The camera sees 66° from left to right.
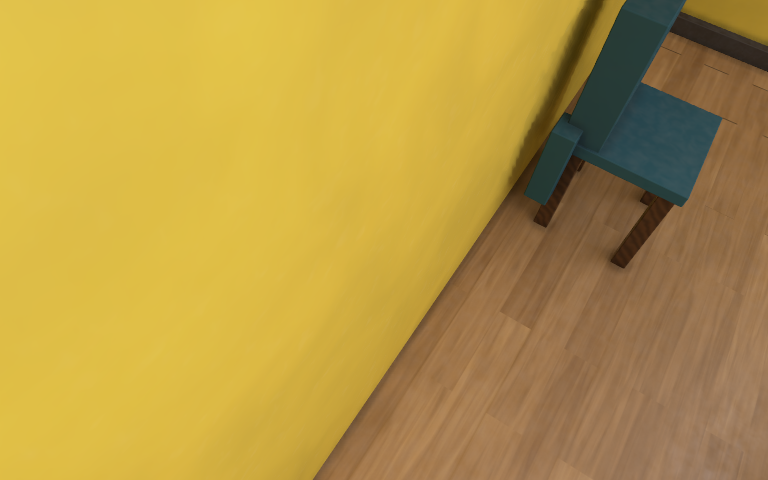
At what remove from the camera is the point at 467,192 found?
163.8 cm

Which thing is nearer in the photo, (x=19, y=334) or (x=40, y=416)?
(x=19, y=334)

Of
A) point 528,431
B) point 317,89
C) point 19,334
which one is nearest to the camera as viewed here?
point 19,334

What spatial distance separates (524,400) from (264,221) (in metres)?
1.583

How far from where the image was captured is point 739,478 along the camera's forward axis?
1.899 meters

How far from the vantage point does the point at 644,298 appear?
2.265 meters

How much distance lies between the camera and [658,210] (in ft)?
6.729

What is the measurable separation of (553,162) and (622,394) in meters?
0.836

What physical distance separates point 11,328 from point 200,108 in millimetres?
200

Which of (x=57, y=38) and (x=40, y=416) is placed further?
(x=40, y=416)

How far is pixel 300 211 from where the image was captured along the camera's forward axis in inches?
27.81

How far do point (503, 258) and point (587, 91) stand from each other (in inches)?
28.46

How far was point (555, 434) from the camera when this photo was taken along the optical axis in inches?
75.98

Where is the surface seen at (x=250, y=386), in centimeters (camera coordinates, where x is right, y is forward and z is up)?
(-19.6, 86.5, -21.5)

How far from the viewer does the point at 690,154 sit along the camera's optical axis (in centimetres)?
205.0

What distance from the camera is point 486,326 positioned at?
213.6 centimetres

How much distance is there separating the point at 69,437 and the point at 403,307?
1196 mm

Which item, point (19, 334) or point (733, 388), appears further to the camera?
point (733, 388)

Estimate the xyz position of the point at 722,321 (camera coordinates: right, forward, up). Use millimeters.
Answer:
(1284, 2236, -309)

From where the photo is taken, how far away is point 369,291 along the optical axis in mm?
1215

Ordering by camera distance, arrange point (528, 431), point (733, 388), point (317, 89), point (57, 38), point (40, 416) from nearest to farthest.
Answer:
point (57, 38) < point (40, 416) < point (317, 89) < point (528, 431) < point (733, 388)

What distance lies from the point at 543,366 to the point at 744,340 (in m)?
0.799

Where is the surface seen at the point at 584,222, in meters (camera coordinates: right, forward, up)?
(0.836, 2.457, 0.073)
